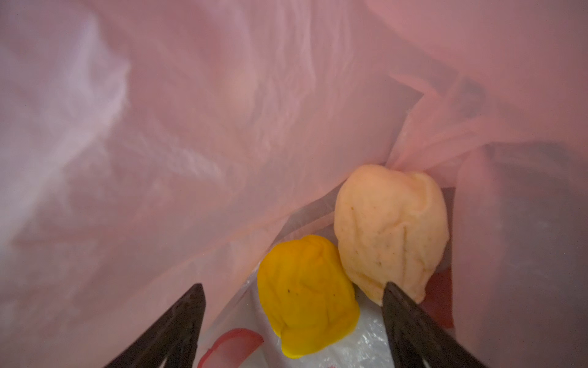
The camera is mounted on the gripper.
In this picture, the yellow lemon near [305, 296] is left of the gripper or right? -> Right.
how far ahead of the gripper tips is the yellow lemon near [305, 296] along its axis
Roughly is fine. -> 3cm.
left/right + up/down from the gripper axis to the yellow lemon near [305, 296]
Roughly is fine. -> Right 1cm, then down 4cm.
